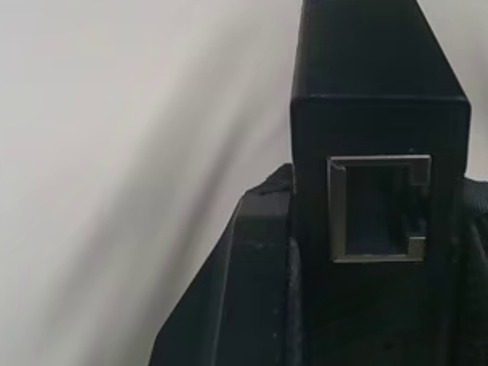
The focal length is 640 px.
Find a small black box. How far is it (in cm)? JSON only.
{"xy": [380, 110], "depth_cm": 7.2}
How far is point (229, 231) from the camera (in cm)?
7.9
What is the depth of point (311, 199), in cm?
7.4
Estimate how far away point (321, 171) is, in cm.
7.4
